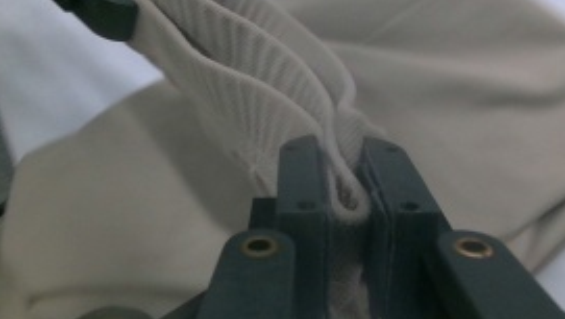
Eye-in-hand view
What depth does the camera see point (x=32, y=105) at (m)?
~0.237 metres
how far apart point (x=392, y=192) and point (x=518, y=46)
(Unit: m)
~0.165 metres
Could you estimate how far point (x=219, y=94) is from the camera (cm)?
~14.1 centimetres
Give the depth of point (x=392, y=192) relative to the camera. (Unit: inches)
~3.2 inches
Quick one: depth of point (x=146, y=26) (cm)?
~16.1 centimetres
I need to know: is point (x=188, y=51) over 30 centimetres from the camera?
No
